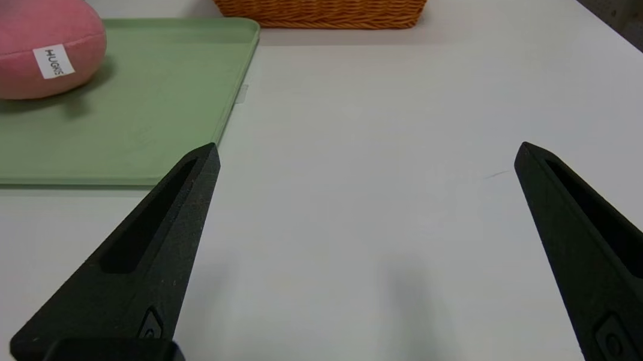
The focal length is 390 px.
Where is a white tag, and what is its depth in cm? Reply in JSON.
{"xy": [50, 56], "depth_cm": 29.2}
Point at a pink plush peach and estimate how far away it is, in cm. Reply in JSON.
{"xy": [24, 27], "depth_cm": 28.8}
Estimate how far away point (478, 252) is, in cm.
22.0
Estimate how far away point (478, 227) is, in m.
0.234
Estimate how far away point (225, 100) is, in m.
0.337
